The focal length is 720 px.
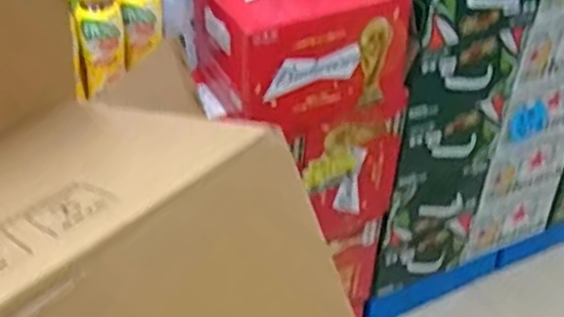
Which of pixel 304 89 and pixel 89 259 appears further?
pixel 304 89

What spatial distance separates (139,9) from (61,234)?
2.174 feet

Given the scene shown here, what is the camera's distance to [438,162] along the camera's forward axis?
1477 millimetres

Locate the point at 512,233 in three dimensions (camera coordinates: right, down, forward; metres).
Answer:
(0.578, 0.186, 1.814)

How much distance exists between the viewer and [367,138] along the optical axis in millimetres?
1316

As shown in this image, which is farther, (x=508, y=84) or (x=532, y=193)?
(x=532, y=193)

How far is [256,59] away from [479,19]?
0.450 meters

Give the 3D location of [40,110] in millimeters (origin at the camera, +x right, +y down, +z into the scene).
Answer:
(-217, -44, 649)

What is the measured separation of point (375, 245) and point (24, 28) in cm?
109.1

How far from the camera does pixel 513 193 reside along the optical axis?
1703mm

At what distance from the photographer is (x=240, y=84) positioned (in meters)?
1.106

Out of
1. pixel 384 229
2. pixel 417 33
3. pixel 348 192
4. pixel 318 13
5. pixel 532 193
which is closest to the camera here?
pixel 318 13

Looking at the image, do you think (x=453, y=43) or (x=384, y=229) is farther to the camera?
(x=384, y=229)

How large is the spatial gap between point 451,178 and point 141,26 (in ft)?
2.620

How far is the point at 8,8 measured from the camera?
536 millimetres

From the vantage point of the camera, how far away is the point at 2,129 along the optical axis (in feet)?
2.079

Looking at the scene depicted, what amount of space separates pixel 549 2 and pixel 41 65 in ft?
3.438

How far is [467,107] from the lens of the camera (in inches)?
55.85

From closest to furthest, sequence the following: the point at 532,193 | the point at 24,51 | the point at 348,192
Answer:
the point at 24,51, the point at 348,192, the point at 532,193

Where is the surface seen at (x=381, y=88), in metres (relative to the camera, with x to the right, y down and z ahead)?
(0.174, -0.123, 1.244)

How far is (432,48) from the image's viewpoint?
126.2cm

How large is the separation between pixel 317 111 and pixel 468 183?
1.761 feet

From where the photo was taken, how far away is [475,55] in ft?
4.354
